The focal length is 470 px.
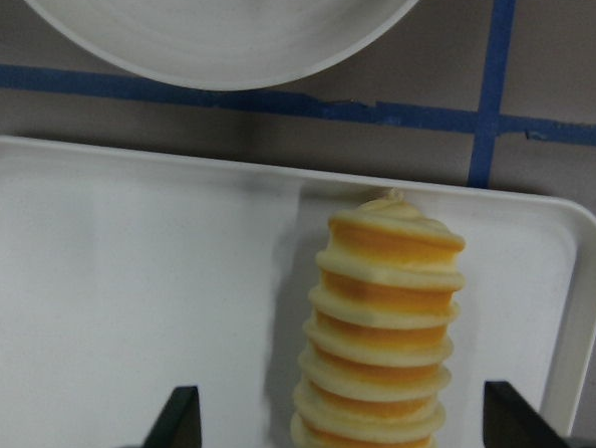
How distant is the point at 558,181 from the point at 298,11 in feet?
0.462

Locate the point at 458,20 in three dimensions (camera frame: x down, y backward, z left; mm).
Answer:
(-88, -201, -69)

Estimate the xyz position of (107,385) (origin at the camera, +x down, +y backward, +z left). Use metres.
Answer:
(0.080, -0.231, 0.094)

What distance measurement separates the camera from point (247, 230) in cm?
21.7

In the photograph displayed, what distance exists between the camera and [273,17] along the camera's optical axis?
0.641 ft

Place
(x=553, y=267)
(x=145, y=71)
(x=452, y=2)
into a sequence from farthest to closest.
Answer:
(x=553, y=267) → (x=452, y=2) → (x=145, y=71)

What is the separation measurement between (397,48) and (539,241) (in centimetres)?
11.2

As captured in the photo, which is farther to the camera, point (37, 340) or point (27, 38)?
point (37, 340)

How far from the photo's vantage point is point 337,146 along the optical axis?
21.1 cm

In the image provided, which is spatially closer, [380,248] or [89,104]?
[380,248]

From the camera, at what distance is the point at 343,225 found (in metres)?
0.186

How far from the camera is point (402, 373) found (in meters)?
0.185

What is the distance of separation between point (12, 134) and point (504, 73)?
220 mm

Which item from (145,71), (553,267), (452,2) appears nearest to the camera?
(145,71)

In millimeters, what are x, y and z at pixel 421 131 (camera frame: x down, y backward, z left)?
(-42, -210, -56)

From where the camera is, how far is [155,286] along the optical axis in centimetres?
22.2

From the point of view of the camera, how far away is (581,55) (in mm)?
205

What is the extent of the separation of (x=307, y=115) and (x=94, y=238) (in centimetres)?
11.3

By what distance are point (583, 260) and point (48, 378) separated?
0.868 feet

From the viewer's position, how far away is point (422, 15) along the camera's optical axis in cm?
20.1

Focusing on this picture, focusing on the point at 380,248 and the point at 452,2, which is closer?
the point at 380,248

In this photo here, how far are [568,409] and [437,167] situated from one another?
0.457ft

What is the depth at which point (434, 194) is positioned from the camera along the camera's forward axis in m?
0.208
